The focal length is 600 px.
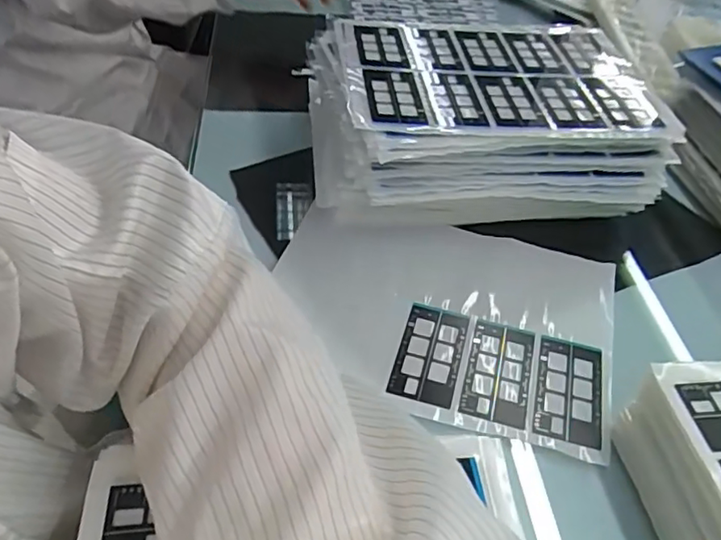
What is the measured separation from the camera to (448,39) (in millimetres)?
600

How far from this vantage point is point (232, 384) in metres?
0.252

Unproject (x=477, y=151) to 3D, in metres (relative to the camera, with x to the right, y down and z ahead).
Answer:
(0.093, -0.094, 0.480)

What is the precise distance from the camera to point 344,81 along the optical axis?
1.693 feet

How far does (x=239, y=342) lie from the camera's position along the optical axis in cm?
26.0

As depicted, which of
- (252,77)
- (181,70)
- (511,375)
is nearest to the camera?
(511,375)

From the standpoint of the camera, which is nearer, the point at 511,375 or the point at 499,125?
the point at 511,375

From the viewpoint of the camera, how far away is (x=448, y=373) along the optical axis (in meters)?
0.426

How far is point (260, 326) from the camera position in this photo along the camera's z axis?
0.878 ft

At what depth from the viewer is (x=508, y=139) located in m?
0.481

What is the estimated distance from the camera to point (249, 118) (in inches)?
26.63

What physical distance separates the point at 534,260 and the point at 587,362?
4.92 inches

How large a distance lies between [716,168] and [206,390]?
1.814ft

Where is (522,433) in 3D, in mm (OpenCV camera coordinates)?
(108, 110, 391)

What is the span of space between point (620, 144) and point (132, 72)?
81.8cm

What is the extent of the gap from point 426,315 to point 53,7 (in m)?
0.600

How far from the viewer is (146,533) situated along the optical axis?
0.910ft

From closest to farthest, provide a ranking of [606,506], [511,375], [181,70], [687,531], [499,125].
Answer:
[687,531] → [606,506] → [511,375] → [499,125] → [181,70]

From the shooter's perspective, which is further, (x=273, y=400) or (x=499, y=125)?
(x=499, y=125)

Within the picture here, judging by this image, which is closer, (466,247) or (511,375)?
(511,375)

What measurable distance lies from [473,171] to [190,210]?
278 millimetres

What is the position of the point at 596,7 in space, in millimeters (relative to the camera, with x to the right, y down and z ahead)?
(317, -351, 815)

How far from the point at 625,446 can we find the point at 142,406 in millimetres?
297
